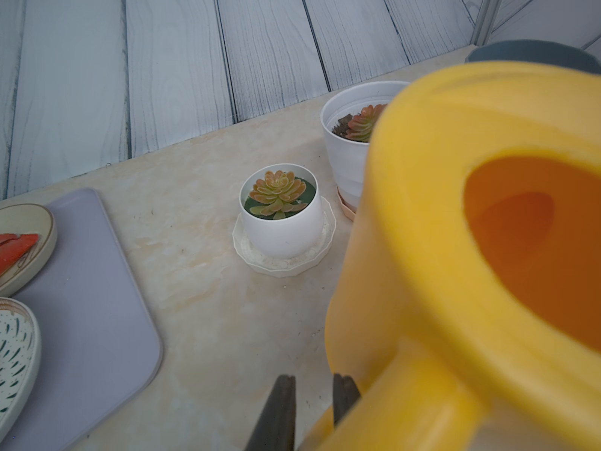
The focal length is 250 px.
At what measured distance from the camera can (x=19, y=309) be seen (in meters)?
0.270

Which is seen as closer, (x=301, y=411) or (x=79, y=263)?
(x=301, y=411)

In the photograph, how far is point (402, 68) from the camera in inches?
24.17

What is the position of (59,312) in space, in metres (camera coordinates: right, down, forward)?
(-0.279, 0.094, 0.294)

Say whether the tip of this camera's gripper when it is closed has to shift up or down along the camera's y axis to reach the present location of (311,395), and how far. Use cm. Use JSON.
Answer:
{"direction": "down", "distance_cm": 8.5}

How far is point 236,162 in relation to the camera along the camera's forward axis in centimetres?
44.3

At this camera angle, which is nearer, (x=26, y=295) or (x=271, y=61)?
(x=26, y=295)

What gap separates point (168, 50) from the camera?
0.469 metres

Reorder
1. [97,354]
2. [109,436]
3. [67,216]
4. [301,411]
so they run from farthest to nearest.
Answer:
[67,216]
[97,354]
[109,436]
[301,411]

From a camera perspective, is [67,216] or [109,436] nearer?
[109,436]

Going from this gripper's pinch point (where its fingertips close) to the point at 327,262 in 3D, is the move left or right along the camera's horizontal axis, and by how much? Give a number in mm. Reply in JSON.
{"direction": "right", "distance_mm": 30}

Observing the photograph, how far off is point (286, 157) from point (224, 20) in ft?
0.862

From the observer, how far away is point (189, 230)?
0.357 meters

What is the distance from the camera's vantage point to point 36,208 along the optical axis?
0.386 metres

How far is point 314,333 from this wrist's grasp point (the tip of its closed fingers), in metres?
0.163

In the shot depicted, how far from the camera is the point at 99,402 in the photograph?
0.742 ft

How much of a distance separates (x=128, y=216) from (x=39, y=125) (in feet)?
0.835

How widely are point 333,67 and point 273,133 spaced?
0.235m

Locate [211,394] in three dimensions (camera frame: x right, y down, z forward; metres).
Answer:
(-0.081, 0.145, 0.225)

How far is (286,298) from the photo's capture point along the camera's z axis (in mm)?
275

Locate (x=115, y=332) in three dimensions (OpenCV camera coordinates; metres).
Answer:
(-0.197, 0.107, 0.268)

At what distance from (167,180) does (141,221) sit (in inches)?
3.37

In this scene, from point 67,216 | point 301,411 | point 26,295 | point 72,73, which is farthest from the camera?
point 72,73

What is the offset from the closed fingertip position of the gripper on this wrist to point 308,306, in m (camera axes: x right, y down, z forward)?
(0.007, 0.027, 0.174)

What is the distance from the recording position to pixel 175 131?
531mm

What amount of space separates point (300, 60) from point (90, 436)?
2.061 ft

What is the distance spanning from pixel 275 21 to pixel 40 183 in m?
0.531
